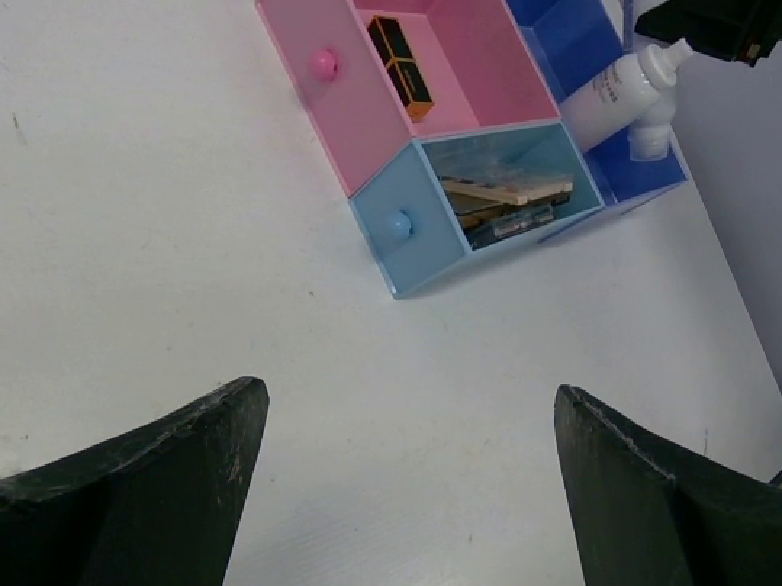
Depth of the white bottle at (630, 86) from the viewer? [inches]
About 16.2 inches.
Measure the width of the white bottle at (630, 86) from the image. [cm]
About 4.1 centimetres.
